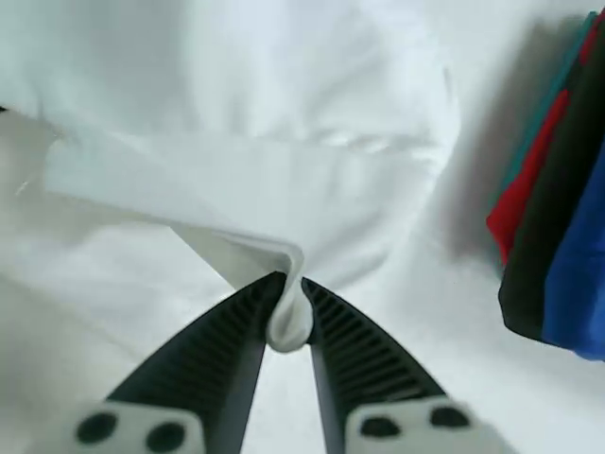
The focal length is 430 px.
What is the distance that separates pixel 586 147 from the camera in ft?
0.569

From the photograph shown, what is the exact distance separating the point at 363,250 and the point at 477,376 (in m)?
0.101

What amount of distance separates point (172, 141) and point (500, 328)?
193mm

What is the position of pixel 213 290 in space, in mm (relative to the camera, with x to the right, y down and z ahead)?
(-48, 31, 206)

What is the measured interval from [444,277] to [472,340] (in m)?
0.039

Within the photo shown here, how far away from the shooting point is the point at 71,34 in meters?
0.184

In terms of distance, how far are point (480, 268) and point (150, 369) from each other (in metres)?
0.183

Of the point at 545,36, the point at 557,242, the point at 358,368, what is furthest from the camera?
the point at 545,36

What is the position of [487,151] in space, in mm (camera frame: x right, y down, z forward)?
(89, -39, 219)

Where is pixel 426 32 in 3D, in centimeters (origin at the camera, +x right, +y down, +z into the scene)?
(5.6, -9.5, 20.9)

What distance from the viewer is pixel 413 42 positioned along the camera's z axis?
20.8 centimetres

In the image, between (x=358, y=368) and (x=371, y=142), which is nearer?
(x=358, y=368)

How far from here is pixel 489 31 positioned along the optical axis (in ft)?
0.695

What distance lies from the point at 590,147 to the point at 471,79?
0.067 meters

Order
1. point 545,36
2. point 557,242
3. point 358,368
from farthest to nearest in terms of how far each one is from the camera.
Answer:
point 545,36 → point 557,242 → point 358,368

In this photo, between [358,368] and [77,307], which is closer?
[358,368]

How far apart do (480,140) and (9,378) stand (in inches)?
10.29

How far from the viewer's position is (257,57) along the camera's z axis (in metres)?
0.199

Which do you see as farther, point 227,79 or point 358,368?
point 227,79

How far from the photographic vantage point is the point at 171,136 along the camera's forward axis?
0.636 ft

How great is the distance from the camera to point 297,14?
20.3cm

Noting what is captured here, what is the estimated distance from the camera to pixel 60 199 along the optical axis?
0.200 meters

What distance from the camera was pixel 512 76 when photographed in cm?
21.5
